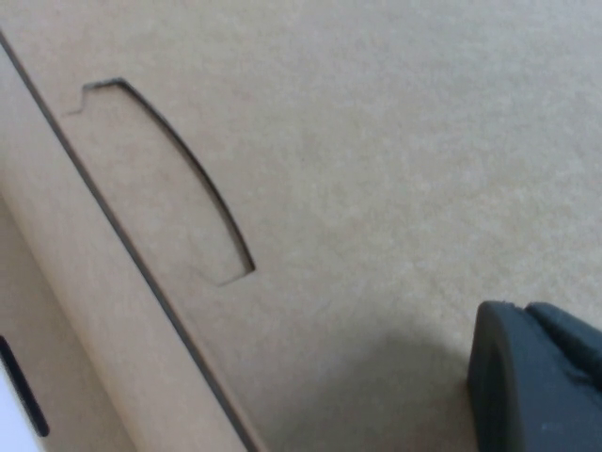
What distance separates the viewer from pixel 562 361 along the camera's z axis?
3.32 inches

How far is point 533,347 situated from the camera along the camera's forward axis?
0.290 feet

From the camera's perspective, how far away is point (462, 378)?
11.7 cm
